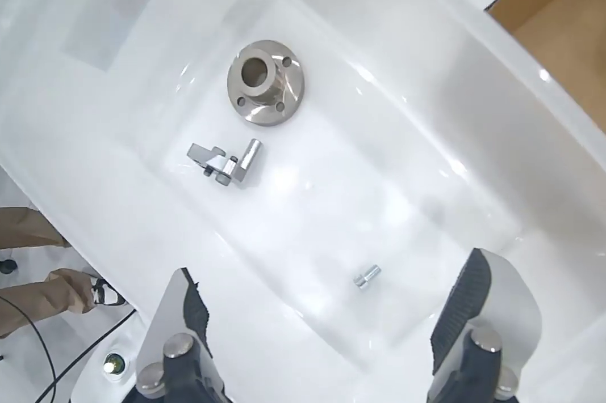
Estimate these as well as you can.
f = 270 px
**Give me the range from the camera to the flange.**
0.187 m

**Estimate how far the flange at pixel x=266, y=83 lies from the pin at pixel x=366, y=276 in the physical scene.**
0.161 m

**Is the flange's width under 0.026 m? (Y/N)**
N

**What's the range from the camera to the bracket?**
0.200 m

